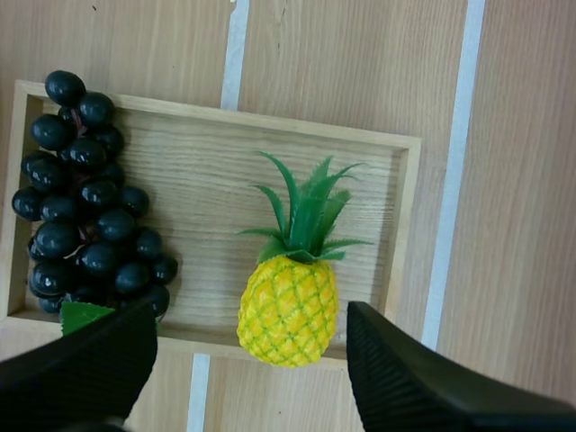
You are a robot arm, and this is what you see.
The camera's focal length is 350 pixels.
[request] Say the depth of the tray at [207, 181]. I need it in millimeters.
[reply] About 239 millimeters
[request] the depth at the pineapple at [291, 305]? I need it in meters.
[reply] About 0.187 meters
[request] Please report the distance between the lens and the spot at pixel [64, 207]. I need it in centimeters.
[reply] About 19.6 centimeters
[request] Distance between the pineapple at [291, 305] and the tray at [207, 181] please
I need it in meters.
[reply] About 0.106 meters
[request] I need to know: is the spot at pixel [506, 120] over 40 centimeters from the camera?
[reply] No
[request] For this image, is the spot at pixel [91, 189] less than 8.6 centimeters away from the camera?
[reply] No
